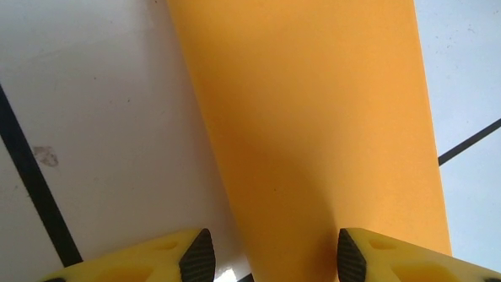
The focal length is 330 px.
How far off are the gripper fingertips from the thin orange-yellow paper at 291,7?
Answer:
approx. 0.066 meters
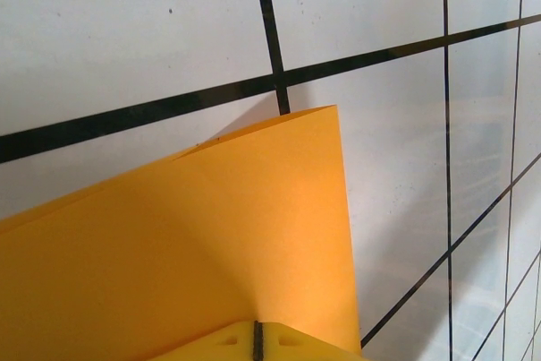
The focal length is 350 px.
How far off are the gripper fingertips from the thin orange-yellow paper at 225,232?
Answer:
approx. 0.032 meters
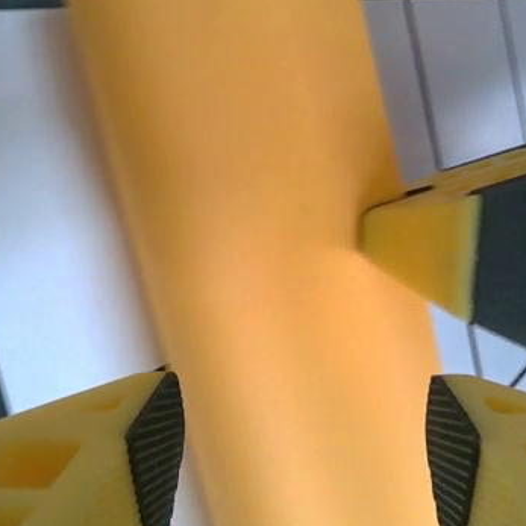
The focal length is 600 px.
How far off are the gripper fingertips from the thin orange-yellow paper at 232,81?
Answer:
approx. 0.092 meters
